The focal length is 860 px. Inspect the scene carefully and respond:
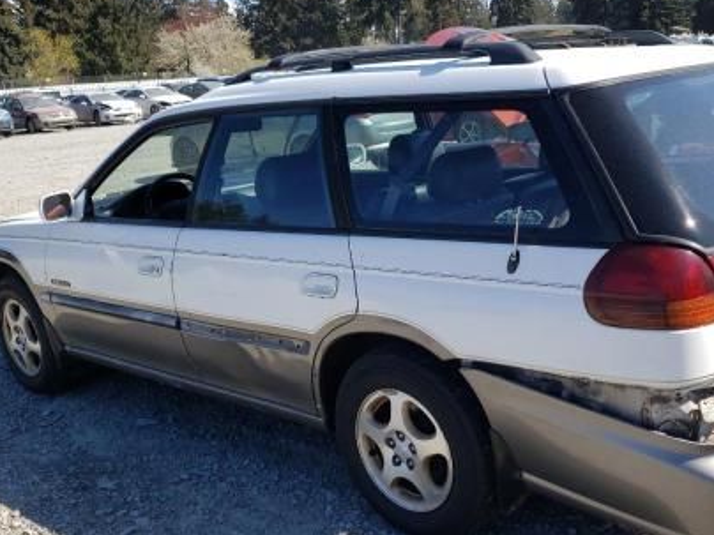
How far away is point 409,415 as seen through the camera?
10.7ft

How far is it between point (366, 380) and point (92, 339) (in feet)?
7.02

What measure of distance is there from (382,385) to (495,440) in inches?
19.7

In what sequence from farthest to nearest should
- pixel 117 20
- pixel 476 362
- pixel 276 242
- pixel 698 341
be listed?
pixel 117 20
pixel 276 242
pixel 476 362
pixel 698 341

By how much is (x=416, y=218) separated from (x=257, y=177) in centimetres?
98

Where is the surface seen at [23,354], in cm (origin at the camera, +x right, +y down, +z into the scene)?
(-206, 54, 543)

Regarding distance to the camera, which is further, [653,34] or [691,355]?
[653,34]

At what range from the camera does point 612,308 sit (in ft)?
8.33

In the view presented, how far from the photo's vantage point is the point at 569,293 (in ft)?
8.63

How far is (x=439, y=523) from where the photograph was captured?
126 inches

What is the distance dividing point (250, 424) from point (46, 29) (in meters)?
79.3

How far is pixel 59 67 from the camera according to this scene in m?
72.1

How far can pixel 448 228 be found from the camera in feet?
9.91

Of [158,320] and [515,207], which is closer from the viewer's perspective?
[515,207]

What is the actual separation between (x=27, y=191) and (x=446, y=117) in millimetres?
13453

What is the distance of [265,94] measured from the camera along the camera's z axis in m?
3.83

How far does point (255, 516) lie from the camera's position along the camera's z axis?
3685 millimetres

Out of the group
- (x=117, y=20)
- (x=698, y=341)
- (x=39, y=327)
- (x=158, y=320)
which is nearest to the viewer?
(x=698, y=341)

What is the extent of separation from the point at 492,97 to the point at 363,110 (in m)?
0.62

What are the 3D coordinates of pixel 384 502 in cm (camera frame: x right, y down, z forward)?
(11, 94, 340)

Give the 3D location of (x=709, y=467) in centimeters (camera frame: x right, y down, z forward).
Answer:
(104, 59, 245)

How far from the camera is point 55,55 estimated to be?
237 ft

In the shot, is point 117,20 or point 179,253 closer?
point 179,253
